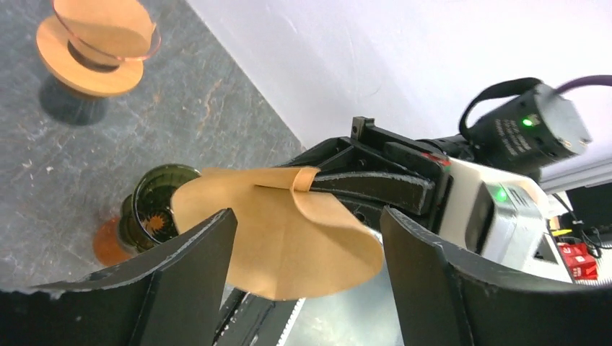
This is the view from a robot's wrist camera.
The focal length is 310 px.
- depth of the filter seen at 289,237
I need it in centimeters. No need to be exact. Say it as you would aloud.
- nineteen centimetres
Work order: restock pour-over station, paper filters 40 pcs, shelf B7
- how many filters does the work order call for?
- 40 pcs
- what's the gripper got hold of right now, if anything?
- a brown paper coffee filter
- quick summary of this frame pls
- A wrist-camera view of a gripper over a speckled grey counter with a brown paper piece between its dark fingers, some glassware nearby, and another device with purple lights at right.
- I'm trying to figure out if point 123,270 or point 405,313 is closer to the camera. Which?
- point 123,270
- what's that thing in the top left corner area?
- It's a round tan, wood-coloured piece with a clear glass rim on top.
